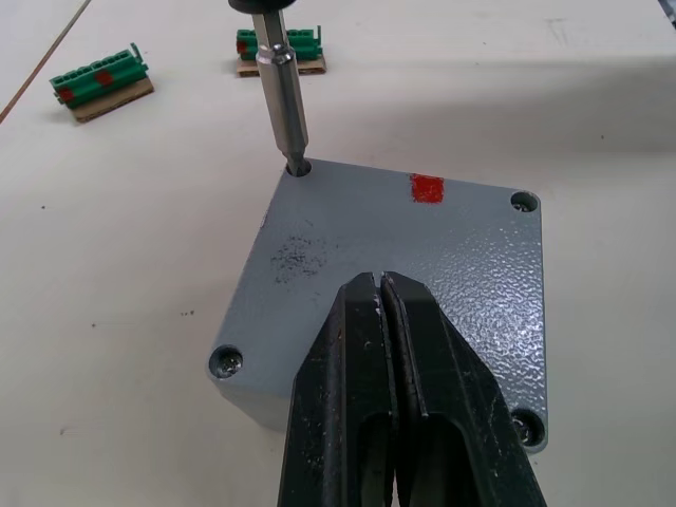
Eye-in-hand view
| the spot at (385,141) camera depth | 0.202 m |
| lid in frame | yes |
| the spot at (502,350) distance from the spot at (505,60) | 0.208 m |
